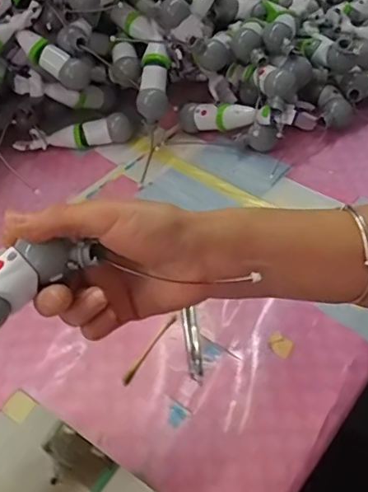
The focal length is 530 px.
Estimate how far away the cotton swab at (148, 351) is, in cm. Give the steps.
Endpoints: (175, 314), (122, 385)
Real span ≈ 7.3 cm
Apparent span = √((175 - 122)² + (385 - 314)²) = 89 px
Distance from the camera = focal length · real span / apparent span = 530 · 7.3 / 89 = 43.5 cm
